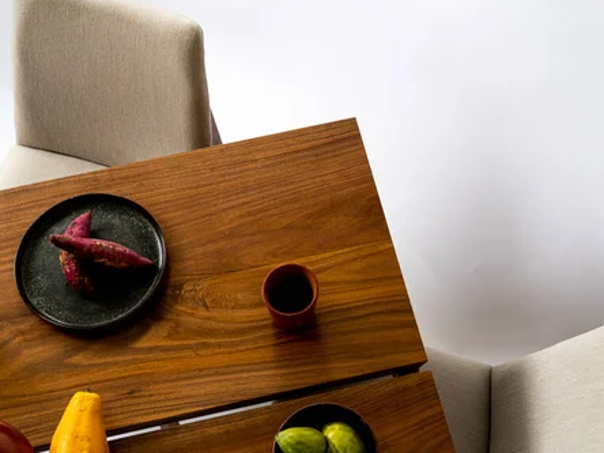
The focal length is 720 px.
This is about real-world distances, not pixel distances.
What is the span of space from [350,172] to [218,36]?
1.32 metres

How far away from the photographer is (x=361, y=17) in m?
2.35

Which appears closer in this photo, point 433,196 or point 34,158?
point 34,158

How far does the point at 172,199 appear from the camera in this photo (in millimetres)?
1195

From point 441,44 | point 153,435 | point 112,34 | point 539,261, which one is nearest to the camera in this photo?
point 153,435

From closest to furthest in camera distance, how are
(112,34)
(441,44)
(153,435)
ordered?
(153,435) < (112,34) < (441,44)

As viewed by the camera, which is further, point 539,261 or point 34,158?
point 539,261

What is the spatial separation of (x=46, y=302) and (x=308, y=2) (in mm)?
1607

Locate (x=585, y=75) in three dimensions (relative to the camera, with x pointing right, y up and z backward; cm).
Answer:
(84, 45, -216)

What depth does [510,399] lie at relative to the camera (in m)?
1.20

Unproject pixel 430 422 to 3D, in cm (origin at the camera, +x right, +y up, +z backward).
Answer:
(18, -27, -101)

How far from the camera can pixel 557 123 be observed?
2.10 m

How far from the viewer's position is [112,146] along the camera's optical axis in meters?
1.54

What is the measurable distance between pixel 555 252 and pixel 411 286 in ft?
1.28

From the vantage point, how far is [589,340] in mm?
1034

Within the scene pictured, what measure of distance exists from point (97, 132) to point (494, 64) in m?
1.26

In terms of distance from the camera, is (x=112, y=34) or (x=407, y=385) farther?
(x=112, y=34)

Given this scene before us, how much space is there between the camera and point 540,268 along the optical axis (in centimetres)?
190

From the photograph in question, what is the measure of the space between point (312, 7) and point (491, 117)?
711 millimetres

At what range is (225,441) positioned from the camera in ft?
3.28

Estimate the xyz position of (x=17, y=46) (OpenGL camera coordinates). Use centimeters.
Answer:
(-57, 36, -144)

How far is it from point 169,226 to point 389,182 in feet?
3.29

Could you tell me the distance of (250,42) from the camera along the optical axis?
234 cm
